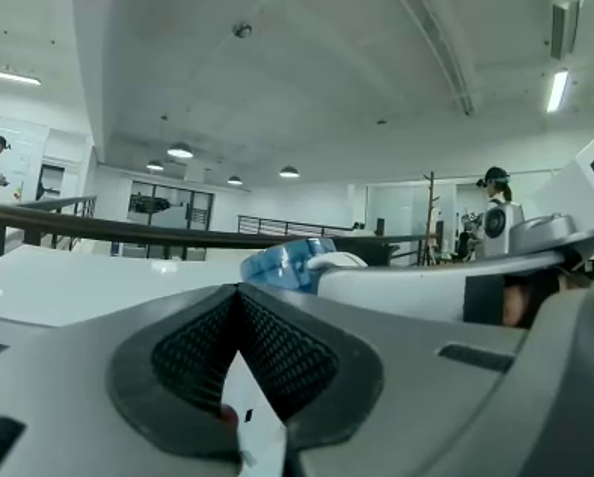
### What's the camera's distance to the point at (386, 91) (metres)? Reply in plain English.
The camera is 3.67 m from the point at (386, 91).

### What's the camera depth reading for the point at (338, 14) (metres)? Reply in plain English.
Depth: 1.96 m.

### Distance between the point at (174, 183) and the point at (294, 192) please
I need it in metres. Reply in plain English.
About 3.71 m, straight-line.

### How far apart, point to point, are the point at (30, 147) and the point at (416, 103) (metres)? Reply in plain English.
That's roughly 7.83 m.

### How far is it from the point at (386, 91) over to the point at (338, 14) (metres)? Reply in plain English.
My estimate is 2.03 m.

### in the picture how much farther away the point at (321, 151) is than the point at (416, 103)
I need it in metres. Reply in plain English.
Estimated 1.96 m.

